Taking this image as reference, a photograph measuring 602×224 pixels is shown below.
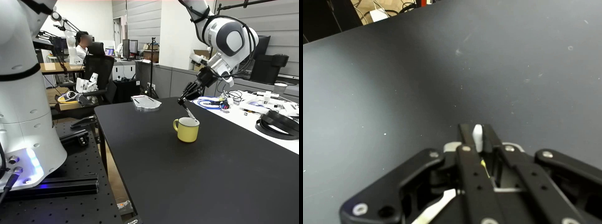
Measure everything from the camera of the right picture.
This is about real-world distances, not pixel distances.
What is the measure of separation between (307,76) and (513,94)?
340 mm

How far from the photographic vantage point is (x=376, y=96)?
0.358m

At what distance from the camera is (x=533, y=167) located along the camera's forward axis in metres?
0.105

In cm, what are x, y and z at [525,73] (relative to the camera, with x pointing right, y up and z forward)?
(12.6, 6.7, 40.8)

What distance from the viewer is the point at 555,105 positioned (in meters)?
0.392

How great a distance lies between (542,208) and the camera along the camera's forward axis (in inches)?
3.13

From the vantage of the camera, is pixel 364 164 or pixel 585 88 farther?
pixel 585 88

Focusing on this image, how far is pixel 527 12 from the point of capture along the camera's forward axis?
0.463 metres

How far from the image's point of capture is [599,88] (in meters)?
0.415

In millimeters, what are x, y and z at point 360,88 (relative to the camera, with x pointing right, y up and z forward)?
(-149, 38, 360)

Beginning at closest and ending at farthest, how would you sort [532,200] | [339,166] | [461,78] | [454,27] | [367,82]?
1. [532,200]
2. [339,166]
3. [367,82]
4. [461,78]
5. [454,27]

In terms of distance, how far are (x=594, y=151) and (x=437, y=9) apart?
0.363 m

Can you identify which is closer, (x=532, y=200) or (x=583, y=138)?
(x=532, y=200)

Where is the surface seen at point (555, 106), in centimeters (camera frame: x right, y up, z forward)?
(16.9, 0.8, 39.1)

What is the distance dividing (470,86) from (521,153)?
26.6cm

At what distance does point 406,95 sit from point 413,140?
0.075 m

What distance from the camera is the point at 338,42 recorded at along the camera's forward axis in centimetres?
38.6

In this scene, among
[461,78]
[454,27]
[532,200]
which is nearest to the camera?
[532,200]

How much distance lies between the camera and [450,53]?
1.331 ft

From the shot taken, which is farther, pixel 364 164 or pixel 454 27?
pixel 454 27

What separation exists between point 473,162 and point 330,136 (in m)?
0.290

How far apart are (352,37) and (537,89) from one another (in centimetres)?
33.3

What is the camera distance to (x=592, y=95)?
40.8 cm
